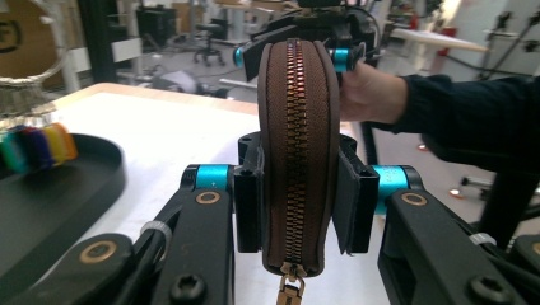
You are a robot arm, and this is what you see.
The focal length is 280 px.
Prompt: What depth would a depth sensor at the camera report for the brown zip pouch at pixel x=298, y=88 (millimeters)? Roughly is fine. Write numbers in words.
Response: Eighty-five millimetres

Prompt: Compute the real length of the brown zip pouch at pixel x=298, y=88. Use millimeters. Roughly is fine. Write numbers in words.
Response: Eighty-four millimetres

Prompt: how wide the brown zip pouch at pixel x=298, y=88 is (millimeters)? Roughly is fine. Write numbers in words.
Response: Twenty-three millimetres

